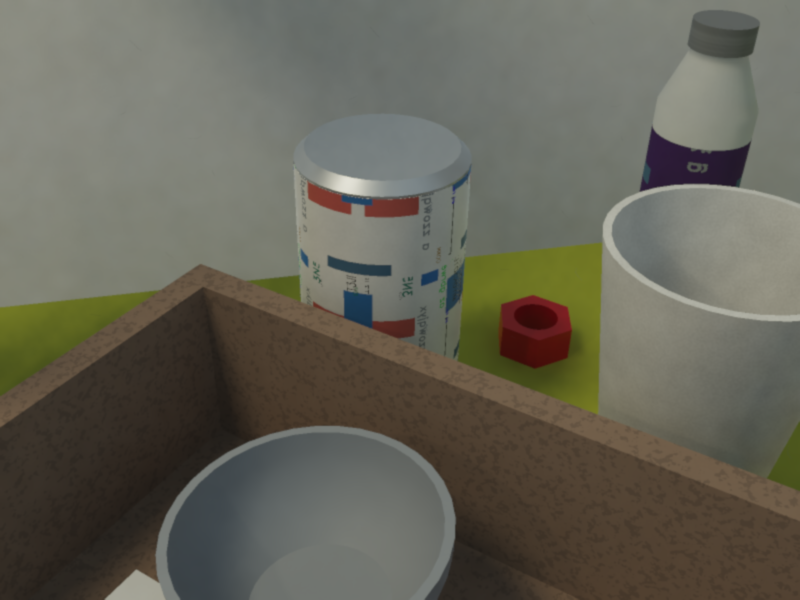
As far as I can tell, the nut seen at (533, 341) is 16 inches from the camera.
The can seen at (385, 225) sits 12 inches from the camera.
In this image, the depth of the cup seen at (694, 347) is roughly 11 inches.
In camera coordinates, the surface at (250, 562) has a depth of 11 inches.
Between the surface at (128, 497) and the surface at (204, 77), the more distant from the lens is the surface at (204, 77).
From the viewpoint of this photo, the surface at (372, 398) is 12 inches away.
Ranking the surface at (340, 282) and the surface at (43, 66) by depth, the farther comes out as the surface at (43, 66).
Seen from the camera, the surface at (310, 282) lies at a depth of 13 inches.
